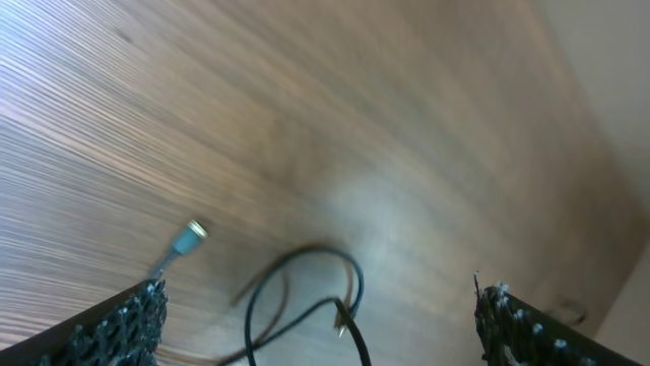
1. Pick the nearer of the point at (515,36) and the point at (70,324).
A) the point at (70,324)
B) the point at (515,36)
A
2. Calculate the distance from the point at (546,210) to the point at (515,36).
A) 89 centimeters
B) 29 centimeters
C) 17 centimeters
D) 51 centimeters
B
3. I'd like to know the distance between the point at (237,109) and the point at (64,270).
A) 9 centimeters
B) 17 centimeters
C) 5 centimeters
B
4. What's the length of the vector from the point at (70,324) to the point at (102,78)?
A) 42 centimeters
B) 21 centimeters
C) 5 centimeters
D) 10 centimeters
B
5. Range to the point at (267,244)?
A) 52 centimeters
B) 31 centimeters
B
